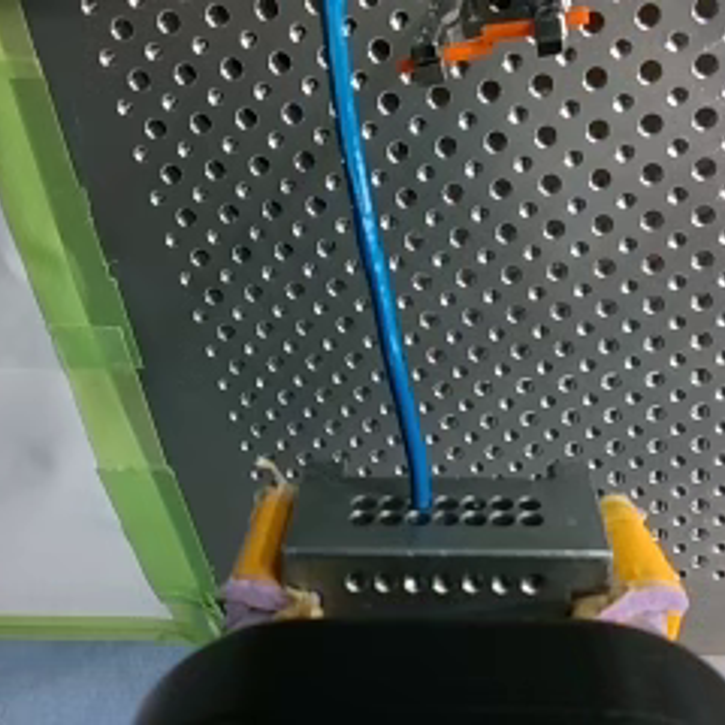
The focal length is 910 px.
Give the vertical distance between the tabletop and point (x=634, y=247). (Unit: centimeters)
About 0.0 cm

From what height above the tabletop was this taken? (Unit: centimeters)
About 35.2 cm

